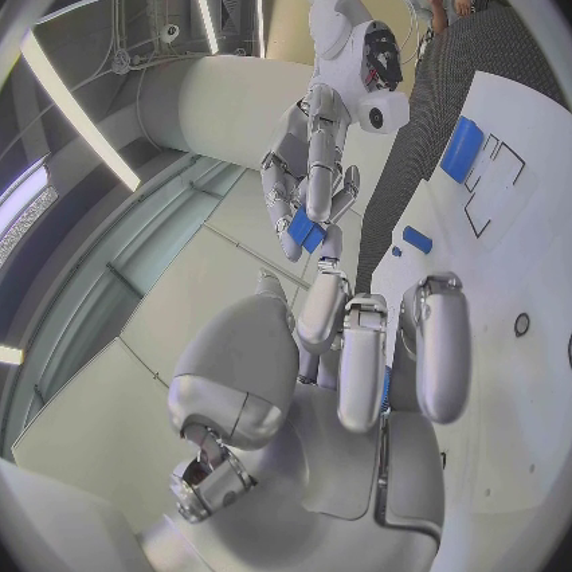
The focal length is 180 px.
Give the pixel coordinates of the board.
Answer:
(539, 263)

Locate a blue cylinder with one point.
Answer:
(461, 149)

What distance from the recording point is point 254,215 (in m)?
1.485

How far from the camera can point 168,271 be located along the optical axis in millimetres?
1189

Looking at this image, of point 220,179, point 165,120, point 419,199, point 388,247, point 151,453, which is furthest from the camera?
point 220,179

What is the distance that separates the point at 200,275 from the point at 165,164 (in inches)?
50.06

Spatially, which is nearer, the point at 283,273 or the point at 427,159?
the point at 427,159

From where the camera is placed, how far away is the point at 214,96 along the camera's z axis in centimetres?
103.6

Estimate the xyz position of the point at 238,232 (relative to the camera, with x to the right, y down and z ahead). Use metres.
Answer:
(-0.382, -0.340, 1.401)

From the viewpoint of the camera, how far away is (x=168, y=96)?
3.543 ft

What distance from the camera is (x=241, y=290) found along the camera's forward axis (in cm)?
122.7

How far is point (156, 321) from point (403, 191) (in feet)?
4.581

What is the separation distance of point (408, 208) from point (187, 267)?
135.0 cm

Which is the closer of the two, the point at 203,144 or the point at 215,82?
the point at 215,82

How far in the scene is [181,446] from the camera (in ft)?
2.667

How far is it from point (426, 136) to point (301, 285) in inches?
43.55

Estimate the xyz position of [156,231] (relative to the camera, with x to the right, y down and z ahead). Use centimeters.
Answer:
(-142.4, -46.9, 167.1)

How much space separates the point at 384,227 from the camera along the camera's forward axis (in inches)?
16.61

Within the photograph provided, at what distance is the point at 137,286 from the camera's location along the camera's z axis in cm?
142.4
